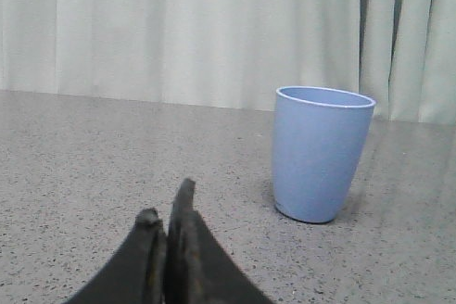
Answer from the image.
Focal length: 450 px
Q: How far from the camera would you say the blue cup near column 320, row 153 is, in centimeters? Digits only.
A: 36
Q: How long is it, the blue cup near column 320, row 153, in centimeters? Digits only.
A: 12
